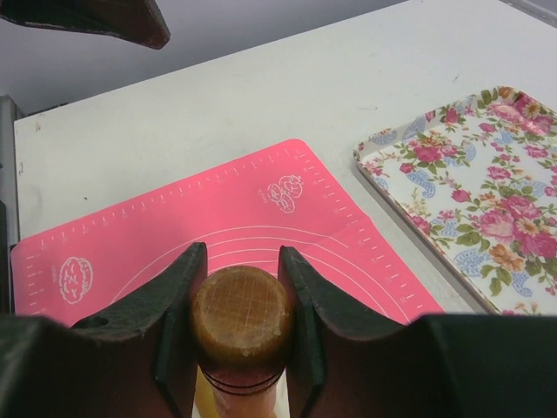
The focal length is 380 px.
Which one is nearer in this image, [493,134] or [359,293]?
[359,293]

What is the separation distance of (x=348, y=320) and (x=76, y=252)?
31.7 cm

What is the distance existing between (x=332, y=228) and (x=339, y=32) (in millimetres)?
345

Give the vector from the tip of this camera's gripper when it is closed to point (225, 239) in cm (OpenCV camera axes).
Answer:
(-3.3, 0.9, 18.5)

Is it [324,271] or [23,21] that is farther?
[324,271]

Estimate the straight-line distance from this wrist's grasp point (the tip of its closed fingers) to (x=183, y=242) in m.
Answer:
0.196

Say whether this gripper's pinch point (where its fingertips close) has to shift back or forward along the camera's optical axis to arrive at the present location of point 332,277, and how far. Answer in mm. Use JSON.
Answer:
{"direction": "forward", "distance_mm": 161}

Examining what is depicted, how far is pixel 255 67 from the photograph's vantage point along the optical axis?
0.499 m

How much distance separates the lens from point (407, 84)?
0.467 metres

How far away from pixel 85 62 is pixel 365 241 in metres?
0.429

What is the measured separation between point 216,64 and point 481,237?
1.246 feet

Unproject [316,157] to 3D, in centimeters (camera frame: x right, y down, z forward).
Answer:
(3.8, -5.3, 39.3)

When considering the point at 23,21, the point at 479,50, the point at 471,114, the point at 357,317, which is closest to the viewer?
the point at 357,317

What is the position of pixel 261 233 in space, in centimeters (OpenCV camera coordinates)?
(-1.6, 2.2, 33.6)

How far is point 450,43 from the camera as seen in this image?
52.1 cm

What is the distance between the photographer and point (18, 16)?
0.152 metres

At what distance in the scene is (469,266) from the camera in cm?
31.1

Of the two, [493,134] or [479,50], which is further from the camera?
[479,50]

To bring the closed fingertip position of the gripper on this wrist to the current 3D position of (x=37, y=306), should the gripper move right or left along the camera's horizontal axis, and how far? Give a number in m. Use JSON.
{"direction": "left", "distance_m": 0.183}

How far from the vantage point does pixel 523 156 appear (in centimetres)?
38.4

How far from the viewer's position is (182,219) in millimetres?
348

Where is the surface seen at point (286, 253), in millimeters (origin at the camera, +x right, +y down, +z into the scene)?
(3, 16, 136)

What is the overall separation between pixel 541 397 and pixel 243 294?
0.232 feet

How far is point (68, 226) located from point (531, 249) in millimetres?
405

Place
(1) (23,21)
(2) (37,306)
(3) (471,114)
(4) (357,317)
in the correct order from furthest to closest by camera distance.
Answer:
(3) (471,114), (2) (37,306), (1) (23,21), (4) (357,317)

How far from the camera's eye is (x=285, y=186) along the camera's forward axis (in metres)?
0.369

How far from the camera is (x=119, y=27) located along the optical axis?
0.584 ft
